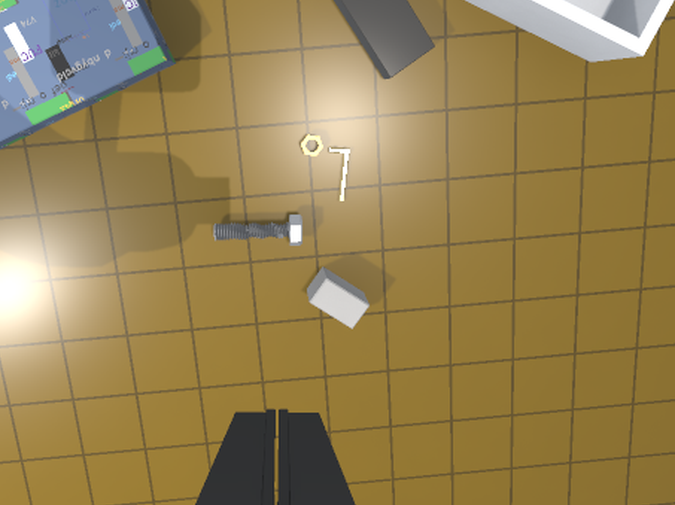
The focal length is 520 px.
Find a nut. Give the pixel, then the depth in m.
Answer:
(312, 152), 0.332 m

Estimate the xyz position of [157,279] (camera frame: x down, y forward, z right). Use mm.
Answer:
(19, 350, -126)

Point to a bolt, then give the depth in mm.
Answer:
[262,230], 336 mm

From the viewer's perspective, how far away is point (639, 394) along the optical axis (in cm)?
42.6

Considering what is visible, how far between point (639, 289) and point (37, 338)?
433 mm

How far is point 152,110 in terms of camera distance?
317 mm

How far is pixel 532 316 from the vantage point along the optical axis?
0.395m

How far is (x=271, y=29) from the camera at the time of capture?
313 mm

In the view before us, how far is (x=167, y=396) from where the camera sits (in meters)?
0.377

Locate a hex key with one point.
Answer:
[343,169]

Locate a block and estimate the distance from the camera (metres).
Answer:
(337,297), 0.344 metres

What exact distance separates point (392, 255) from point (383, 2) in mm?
165

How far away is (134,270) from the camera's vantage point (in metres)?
0.346

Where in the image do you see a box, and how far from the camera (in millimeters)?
(21, 49), 268 millimeters

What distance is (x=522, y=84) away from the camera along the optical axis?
1.131 ft

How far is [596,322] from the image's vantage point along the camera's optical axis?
0.403m

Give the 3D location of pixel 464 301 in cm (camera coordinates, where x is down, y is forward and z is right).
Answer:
(3.4, 38.5, 8.9)
